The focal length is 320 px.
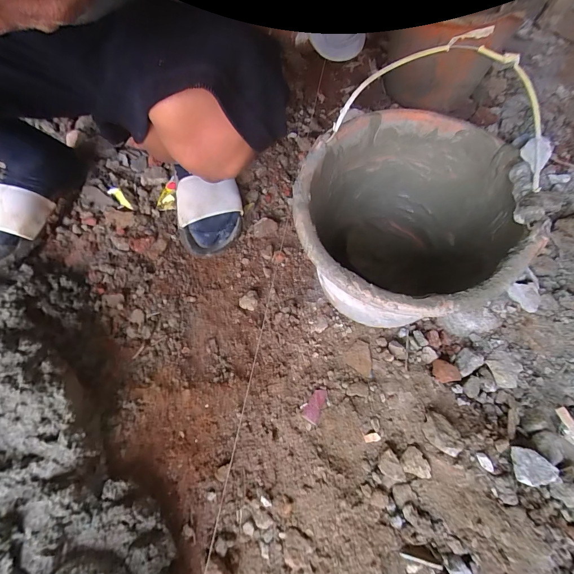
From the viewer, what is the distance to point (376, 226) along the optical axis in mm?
546

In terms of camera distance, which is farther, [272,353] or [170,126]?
[272,353]

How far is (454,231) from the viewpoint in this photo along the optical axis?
47.7cm

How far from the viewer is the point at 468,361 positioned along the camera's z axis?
468 millimetres

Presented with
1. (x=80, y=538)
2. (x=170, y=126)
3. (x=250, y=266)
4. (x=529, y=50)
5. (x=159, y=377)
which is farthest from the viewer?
(x=529, y=50)

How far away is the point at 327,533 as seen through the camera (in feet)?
1.202

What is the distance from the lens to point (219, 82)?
213mm

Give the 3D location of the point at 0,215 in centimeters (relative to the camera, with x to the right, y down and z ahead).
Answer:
(-44.1, -11.0, 48.9)

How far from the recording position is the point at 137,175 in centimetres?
64.2

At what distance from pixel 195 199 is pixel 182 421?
1.138 feet

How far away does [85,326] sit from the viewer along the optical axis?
46.9 cm

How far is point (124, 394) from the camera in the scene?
435mm

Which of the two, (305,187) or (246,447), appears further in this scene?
(246,447)

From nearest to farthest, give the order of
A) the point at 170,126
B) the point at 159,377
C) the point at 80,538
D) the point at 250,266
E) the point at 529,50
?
the point at 170,126 < the point at 80,538 < the point at 159,377 < the point at 250,266 < the point at 529,50

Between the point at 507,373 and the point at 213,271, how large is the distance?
1.597 ft

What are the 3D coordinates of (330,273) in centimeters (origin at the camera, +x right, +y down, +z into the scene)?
(4.2, -1.3, 30.9)

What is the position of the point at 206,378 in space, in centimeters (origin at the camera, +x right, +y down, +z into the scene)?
(-11.6, 13.2, 45.8)

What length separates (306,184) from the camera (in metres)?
0.353

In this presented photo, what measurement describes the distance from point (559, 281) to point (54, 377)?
77.2cm

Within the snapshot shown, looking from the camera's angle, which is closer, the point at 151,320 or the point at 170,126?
the point at 170,126

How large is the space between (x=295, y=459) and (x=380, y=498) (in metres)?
0.110

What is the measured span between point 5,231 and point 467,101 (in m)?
0.939

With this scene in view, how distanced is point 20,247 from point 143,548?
18.32 inches
